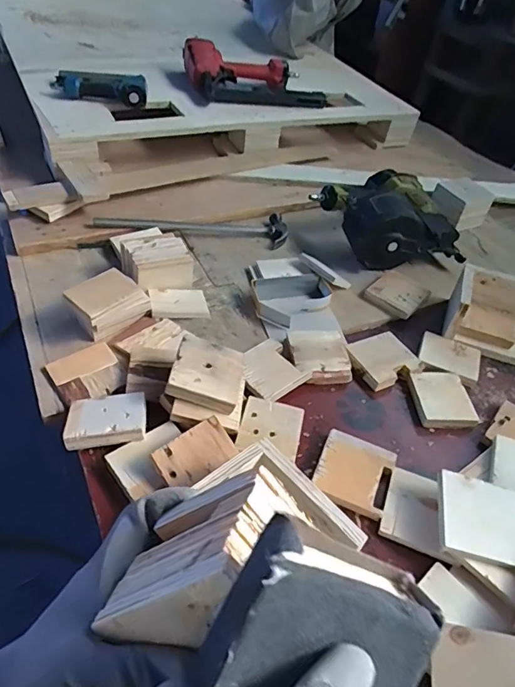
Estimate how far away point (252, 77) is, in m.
1.161
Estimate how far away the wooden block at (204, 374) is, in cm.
62.4
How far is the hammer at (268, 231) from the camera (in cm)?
93.7
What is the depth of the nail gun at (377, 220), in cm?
94.3
